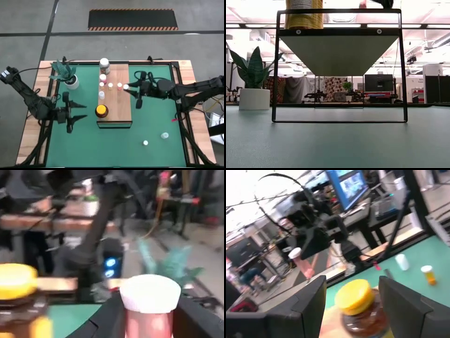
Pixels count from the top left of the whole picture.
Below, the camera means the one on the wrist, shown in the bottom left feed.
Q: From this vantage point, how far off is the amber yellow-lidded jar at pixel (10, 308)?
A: The depth is 20.2 centimeters.
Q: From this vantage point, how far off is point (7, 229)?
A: The depth is 158.5 centimeters.
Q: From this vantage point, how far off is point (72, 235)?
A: The depth is 158.7 centimeters.
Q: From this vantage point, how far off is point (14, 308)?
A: The depth is 20.3 centimeters.
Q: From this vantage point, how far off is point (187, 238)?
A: The depth is 422.8 centimeters.
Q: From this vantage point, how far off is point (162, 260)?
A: The depth is 51.4 centimeters.
